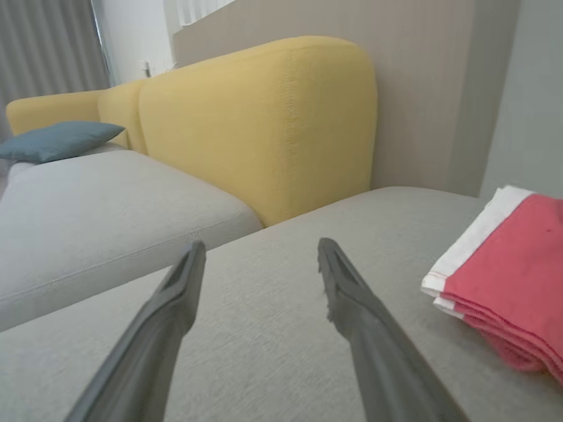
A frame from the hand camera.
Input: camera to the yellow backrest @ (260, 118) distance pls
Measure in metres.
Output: Its depth is about 0.621 m.
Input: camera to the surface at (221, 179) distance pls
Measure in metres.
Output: Its depth is about 0.826 m.
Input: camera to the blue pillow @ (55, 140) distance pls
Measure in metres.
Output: Its depth is about 1.286 m.
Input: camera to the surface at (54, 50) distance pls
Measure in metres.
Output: Its depth is about 2.695 m.
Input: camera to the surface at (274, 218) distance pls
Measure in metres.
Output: Its depth is about 0.687 m.
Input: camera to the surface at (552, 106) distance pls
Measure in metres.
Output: Its depth is about 0.670 m.
